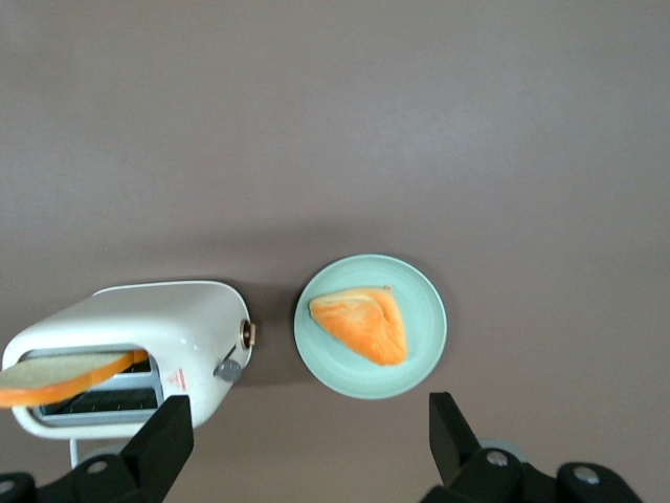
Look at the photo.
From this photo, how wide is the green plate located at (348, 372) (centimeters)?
20.1cm

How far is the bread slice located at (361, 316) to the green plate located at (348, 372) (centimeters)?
10.3cm

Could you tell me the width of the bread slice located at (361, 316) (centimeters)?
9.4cm

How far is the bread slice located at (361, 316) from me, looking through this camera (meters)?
0.503m

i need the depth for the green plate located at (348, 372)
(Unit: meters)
0.558m

